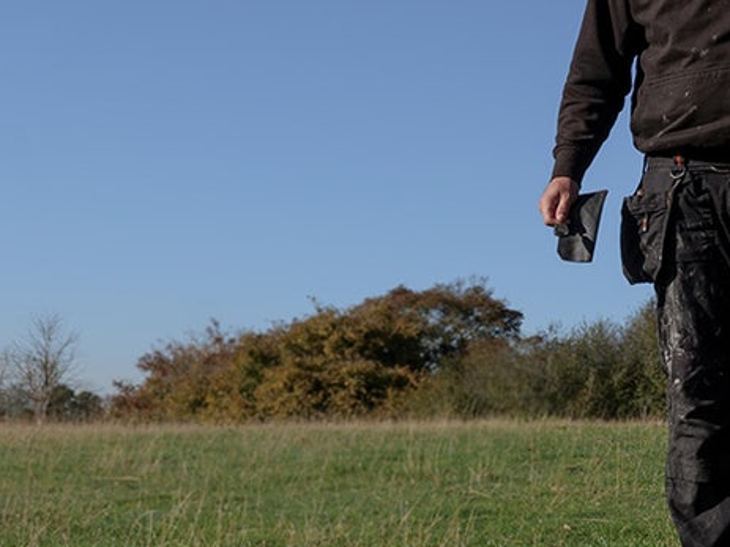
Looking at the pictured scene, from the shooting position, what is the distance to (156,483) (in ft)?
31.7

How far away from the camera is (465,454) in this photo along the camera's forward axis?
10848 mm

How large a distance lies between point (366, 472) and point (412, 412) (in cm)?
2552

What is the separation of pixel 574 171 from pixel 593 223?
0.24 m

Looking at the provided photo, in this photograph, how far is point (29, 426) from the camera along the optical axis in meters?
17.7

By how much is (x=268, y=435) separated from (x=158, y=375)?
43688 millimetres

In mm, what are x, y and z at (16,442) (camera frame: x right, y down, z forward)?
(-3457, 1699, 14202)

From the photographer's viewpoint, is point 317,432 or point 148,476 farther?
point 317,432

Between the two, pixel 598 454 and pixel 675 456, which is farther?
pixel 598 454

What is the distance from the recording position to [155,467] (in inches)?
422

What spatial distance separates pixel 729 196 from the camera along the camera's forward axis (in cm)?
391

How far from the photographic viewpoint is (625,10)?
14.3 ft

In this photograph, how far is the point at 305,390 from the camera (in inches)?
1754

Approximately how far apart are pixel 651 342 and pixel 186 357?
98.2ft

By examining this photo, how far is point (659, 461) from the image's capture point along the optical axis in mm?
9470

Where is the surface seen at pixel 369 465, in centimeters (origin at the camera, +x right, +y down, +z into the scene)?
(5, 146, 1026)

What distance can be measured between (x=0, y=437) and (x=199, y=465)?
4.74 m

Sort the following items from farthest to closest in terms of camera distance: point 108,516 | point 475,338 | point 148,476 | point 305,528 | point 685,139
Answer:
point 475,338
point 148,476
point 108,516
point 305,528
point 685,139

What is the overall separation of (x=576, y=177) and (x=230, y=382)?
44.4 meters

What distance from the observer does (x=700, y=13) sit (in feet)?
13.2

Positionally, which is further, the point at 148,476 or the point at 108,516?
the point at 148,476

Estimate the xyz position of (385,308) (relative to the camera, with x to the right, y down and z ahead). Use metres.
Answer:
(0.78, 1.25, 48.61)

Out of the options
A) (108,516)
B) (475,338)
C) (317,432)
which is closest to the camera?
(108,516)
